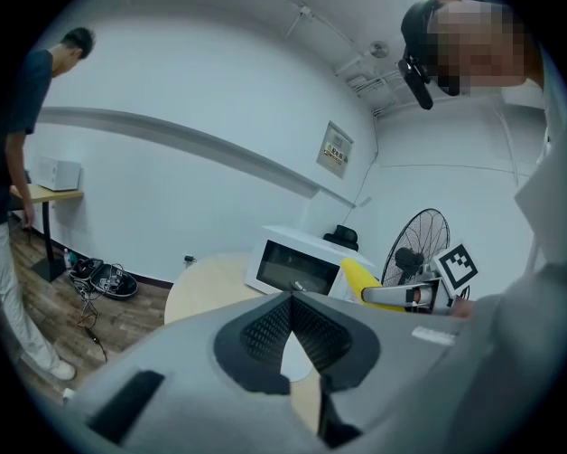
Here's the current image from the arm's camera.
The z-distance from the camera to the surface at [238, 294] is 45.5 centimeters.
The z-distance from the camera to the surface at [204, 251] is 119.4 centimeters.
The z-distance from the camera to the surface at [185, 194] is 102.9 centimeters.
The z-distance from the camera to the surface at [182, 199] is 102.7 centimeters.
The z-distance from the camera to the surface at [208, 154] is 103.4 centimeters.
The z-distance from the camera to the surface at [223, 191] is 116.5 centimeters.
